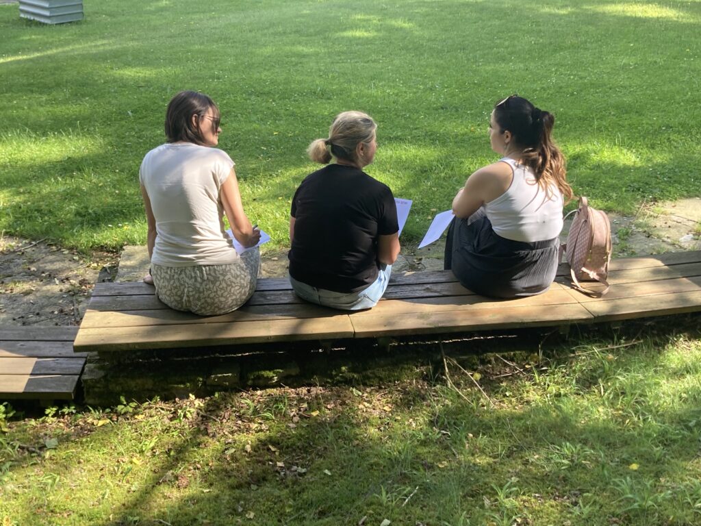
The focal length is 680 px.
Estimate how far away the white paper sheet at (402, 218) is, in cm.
426.6
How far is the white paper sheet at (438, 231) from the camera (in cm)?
423.0
